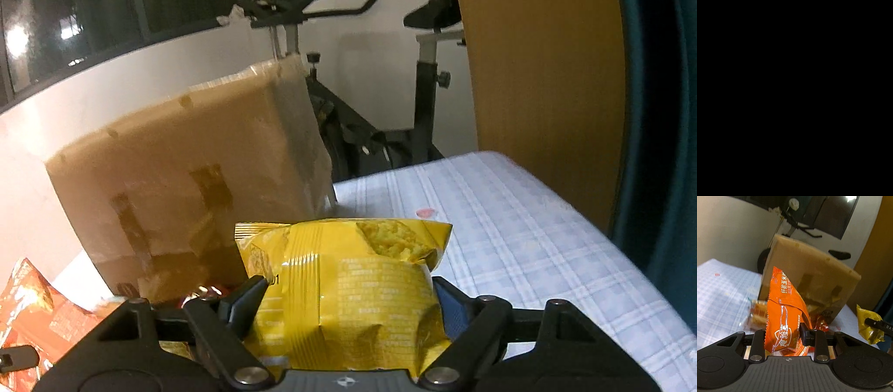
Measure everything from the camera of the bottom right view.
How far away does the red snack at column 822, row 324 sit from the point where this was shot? 30 centimeters
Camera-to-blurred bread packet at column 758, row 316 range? 23 centimeters
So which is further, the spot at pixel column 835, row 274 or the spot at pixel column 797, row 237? The spot at pixel column 797, row 237
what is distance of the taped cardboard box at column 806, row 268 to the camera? 26 centimeters
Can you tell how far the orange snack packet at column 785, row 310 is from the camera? 10 centimeters
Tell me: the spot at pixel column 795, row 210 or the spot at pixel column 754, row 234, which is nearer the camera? The spot at pixel column 754, row 234
